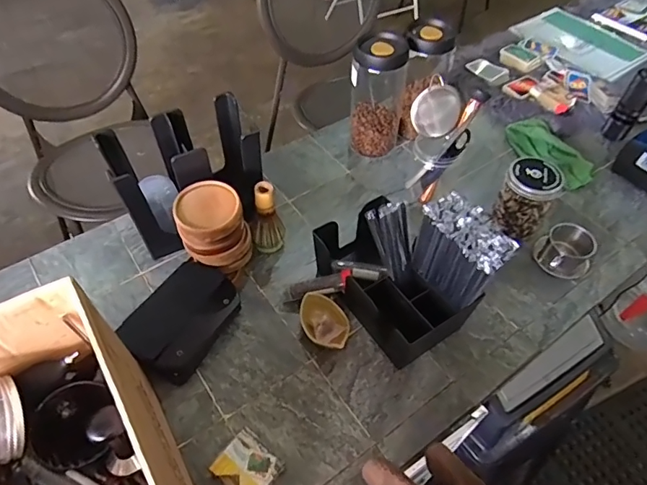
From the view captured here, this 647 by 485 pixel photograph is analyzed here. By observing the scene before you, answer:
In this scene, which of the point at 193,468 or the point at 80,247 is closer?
the point at 193,468

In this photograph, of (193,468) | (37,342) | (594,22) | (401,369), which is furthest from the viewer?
(594,22)

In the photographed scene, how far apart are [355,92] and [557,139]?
17.57 inches

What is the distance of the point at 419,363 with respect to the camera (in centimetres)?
69.5

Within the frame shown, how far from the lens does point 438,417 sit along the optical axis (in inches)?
25.62

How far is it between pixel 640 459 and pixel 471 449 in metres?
0.963

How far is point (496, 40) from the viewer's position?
47.92 inches

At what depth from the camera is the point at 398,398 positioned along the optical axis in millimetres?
662

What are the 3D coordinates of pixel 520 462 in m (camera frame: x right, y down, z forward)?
(0.587, 0.655, 1.354)

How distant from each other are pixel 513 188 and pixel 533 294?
0.606ft

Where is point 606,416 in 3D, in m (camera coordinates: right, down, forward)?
(1.006, 0.616, 1.618)

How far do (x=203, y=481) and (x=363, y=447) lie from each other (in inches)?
8.42

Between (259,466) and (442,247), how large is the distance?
366 millimetres

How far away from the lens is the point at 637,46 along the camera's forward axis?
1291mm

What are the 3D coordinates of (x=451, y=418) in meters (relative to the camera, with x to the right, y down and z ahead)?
(0.183, 0.252, 0.650)

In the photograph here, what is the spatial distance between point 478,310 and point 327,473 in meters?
0.352

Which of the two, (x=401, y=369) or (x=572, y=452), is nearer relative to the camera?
(x=401, y=369)

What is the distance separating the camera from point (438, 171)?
2.734ft

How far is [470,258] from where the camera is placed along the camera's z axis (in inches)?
22.03

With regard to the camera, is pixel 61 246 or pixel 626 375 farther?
pixel 626 375

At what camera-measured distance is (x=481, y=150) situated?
1.022 meters

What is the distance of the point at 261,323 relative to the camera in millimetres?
733

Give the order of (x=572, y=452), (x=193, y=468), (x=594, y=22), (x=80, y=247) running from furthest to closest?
(x=572, y=452)
(x=594, y=22)
(x=80, y=247)
(x=193, y=468)
